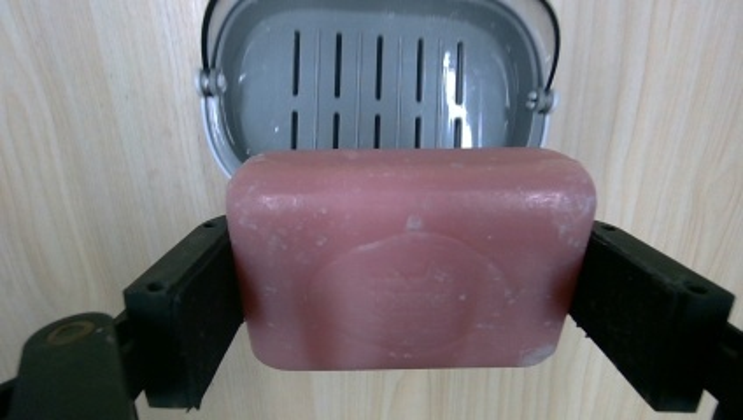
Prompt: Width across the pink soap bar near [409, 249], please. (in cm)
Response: 5.0 centimeters

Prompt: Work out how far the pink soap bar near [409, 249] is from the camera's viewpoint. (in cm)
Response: 7.6 centimeters

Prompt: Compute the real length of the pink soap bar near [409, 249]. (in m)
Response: 0.073 meters

